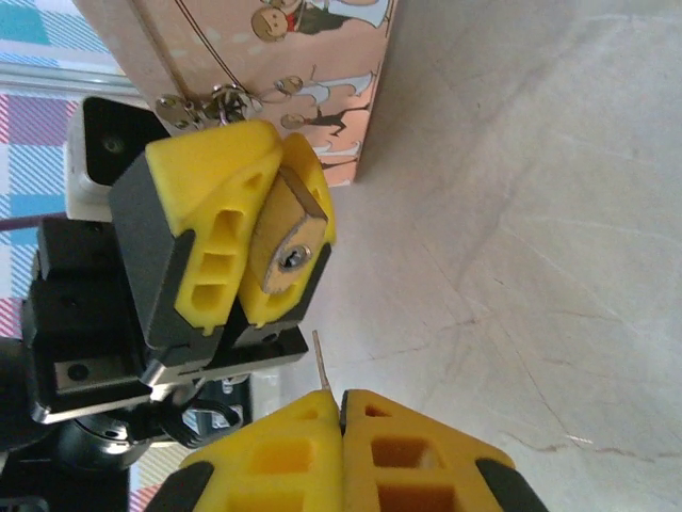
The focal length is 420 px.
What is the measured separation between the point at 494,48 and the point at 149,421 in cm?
20.6

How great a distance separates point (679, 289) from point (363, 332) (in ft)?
0.597

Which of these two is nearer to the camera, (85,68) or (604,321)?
(604,321)

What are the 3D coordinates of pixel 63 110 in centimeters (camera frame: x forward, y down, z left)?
(74.7, -26.5, 49.1)

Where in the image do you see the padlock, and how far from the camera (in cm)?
(290, 243), 11.5 cm

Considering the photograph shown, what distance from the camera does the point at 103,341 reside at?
0.141 m

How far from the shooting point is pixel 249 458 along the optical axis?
6.7 cm

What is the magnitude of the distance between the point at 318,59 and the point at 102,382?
128 mm

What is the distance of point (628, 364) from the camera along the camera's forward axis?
0.120 metres

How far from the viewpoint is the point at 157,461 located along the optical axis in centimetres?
73.9

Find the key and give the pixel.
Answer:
(320, 364)

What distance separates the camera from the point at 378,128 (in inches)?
9.45

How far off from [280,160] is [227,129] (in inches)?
0.73

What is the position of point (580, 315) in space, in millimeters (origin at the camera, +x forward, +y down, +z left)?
(133, 18, -78)

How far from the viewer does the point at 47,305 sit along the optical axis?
5.25 inches

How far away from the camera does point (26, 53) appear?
2.217ft

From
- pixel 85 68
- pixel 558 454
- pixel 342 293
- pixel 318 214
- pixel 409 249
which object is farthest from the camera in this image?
pixel 85 68

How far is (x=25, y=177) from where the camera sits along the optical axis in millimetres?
710

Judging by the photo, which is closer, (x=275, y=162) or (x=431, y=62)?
(x=275, y=162)
